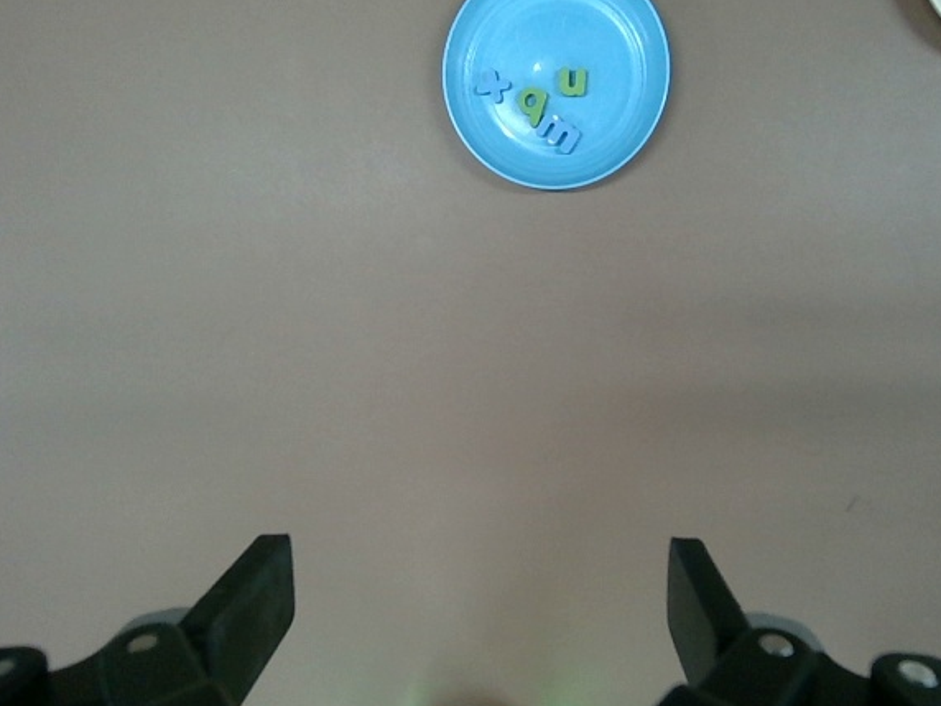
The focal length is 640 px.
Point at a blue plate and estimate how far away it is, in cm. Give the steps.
Pixel: (556, 46)
Edges: (443, 70), (668, 70)
Size in pixels = 668 - 443 = 225 px
Physical size ≈ 19.9 cm
Distance from the camera = focal length · physical size / size in pixels = 640 · 19.9 / 225 = 56.6 cm
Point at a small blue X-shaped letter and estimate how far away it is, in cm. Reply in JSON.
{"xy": [491, 86], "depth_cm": 57.9}
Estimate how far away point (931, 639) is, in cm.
65.2
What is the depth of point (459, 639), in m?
0.687
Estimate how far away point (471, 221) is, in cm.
60.9
